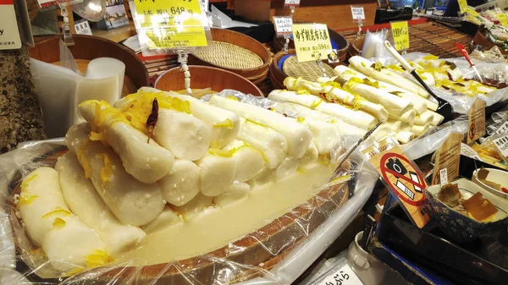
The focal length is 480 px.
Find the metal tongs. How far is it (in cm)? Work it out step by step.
Pixel: (441, 102)
Edge pixels: (384, 41), (452, 118)
Size in pixels = sqrt((452 - 384)^2 + (118 - 41)^2) = 103 px
Physical size ≈ 34.3 cm
Depth = focal length * physical size / size in pixels = 480 * 34.3 / 103 = 159.8 cm
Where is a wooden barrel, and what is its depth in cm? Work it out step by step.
Pixel: (95, 52)
Edge pixels: (38, 42), (147, 71)
Size in pixels = sqrt((147 - 38)^2 + (71 - 42)^2) = 113 px
Physical size ≈ 30.4 cm
Depth = focal length * physical size / size in pixels = 480 * 30.4 / 113 = 129.1 cm
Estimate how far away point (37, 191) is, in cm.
85.0
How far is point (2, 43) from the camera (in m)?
0.90
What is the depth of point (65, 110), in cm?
103.4
